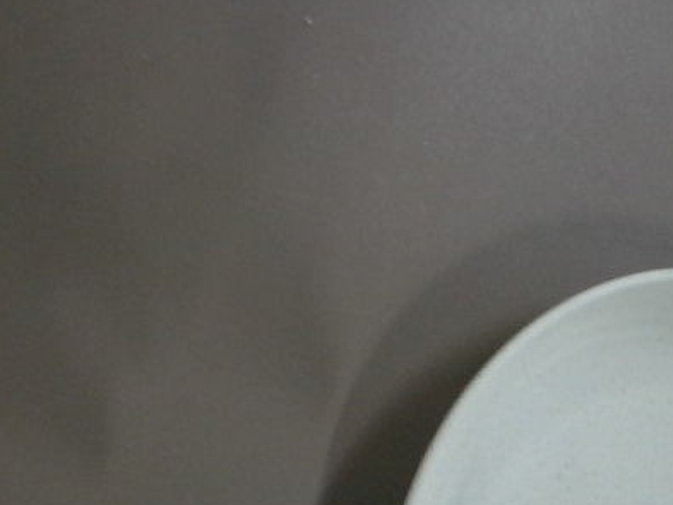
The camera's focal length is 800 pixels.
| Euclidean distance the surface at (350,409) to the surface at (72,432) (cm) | 8 |
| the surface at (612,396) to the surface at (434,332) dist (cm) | 6 |
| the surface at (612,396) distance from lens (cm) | 27 |
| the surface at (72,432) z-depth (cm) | 22 |
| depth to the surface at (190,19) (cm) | 25 |
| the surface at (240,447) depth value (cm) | 24 |
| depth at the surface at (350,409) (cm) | 25 |
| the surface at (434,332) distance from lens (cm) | 26 |
